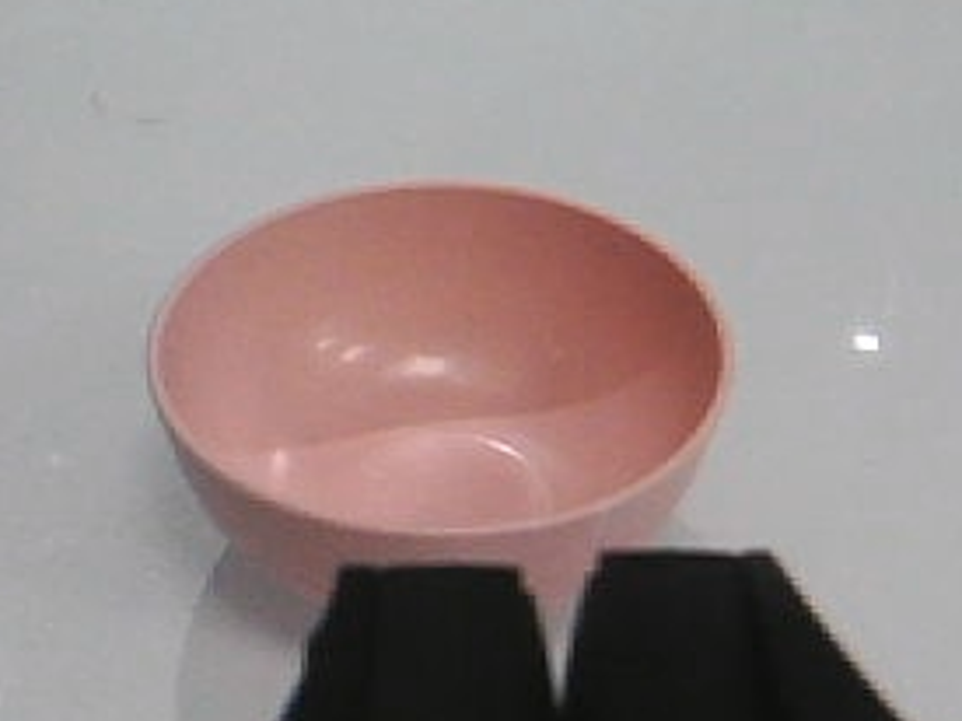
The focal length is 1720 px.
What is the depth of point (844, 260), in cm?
53.9
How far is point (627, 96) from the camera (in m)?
0.62
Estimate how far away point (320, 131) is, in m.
0.59
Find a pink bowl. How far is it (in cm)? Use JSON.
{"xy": [414, 372], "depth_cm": 45.1}
